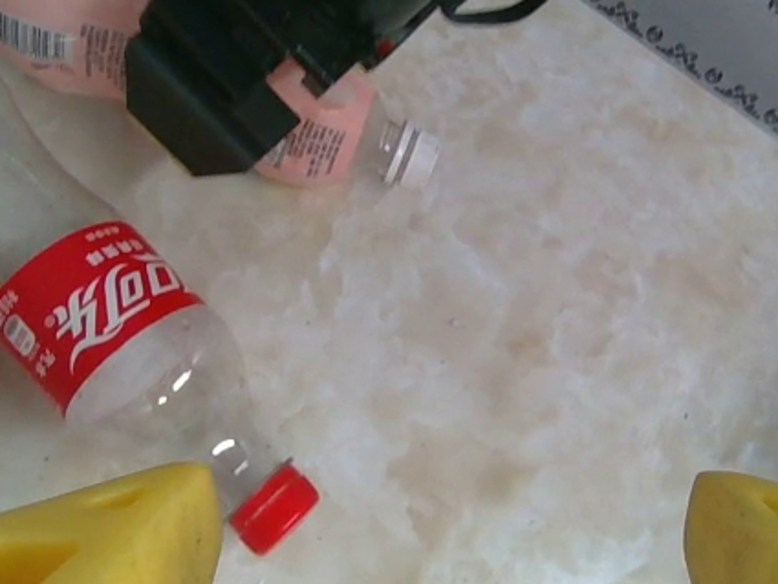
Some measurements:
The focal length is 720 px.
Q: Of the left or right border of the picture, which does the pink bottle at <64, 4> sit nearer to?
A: left
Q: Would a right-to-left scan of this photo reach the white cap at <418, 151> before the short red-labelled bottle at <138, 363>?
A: yes
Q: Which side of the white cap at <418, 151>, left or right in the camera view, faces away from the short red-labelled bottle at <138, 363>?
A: right
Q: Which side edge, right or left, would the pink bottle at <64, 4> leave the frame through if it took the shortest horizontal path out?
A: left
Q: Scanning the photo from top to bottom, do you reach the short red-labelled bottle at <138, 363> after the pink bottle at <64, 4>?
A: yes
